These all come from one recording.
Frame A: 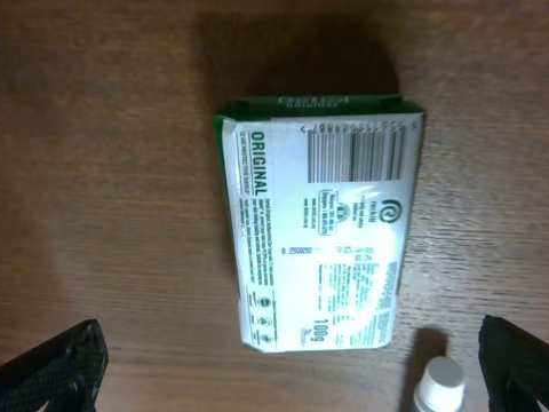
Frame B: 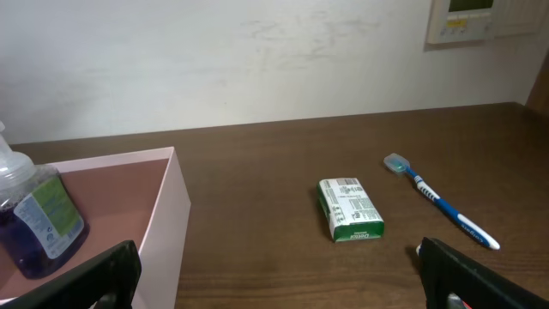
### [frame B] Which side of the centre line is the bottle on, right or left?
left

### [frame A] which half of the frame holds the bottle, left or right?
right

